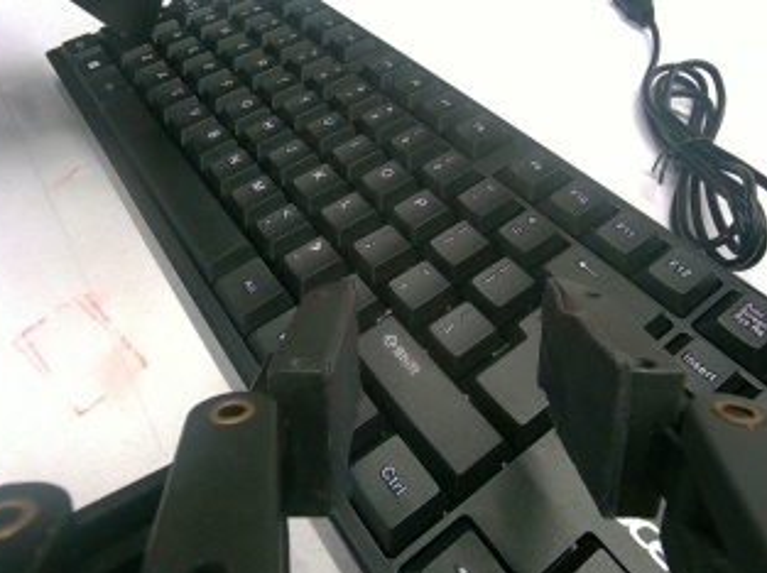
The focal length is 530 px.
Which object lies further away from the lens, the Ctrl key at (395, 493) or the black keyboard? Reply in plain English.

That's the black keyboard.

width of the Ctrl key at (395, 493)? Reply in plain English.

It measures about 17 mm.

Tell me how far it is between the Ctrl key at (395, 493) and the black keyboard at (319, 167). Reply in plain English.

Close to 114 mm.

